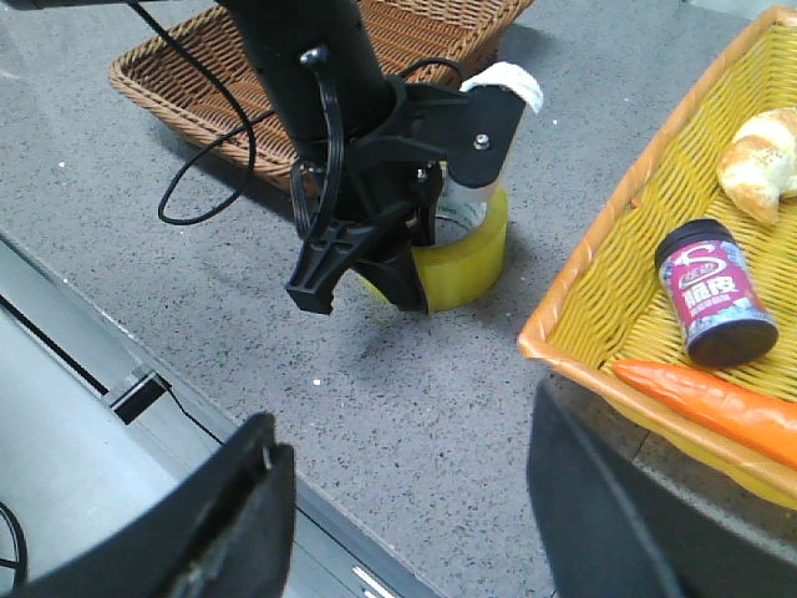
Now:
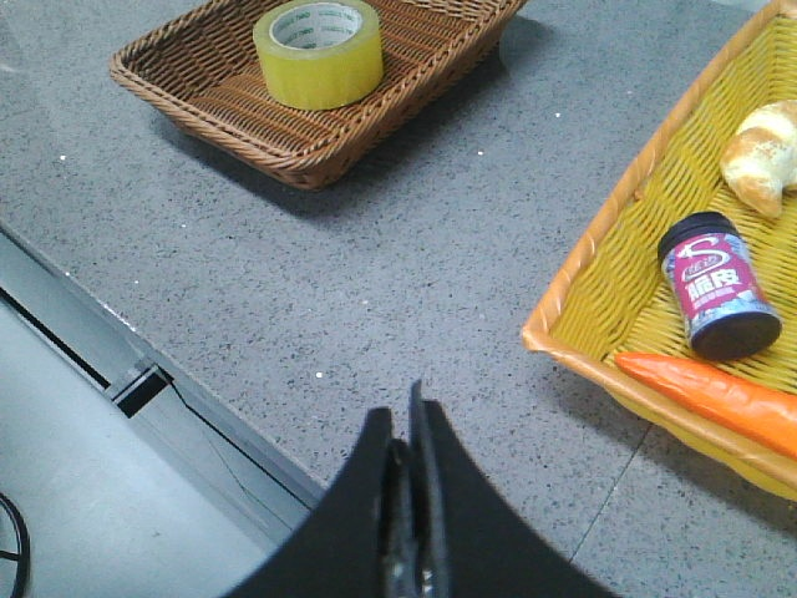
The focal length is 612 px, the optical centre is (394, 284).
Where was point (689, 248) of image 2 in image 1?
[685, 255]
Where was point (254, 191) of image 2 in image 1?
[253, 198]
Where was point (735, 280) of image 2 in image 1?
[731, 288]
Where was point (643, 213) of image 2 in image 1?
[639, 220]
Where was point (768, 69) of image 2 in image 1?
[765, 76]
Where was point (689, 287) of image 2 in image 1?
[686, 294]
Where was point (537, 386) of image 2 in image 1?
[535, 394]
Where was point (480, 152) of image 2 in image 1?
hidden
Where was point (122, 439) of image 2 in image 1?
[120, 445]
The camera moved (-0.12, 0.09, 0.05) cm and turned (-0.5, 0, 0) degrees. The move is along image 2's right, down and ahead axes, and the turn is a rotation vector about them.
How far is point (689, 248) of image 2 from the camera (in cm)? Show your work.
In image 1: (685, 255)
Lens distortion: small
With the camera's turn undone = (685, 255) rotated by (0.5, 0, 0) degrees = (685, 250)
Parallax in x = 685 - 689 = -4 px, too small to triangulate
Estimated depth ≈ 36.6 cm
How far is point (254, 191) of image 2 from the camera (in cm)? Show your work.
In image 1: (253, 198)
Lens distortion: small
With the camera's turn undone = (253, 198) rotated by (0.5, 0, 0) degrees = (253, 193)
Parallax in y = 193 - 191 = 2 px, too small to triangulate
Estimated depth ≈ 50.3 cm
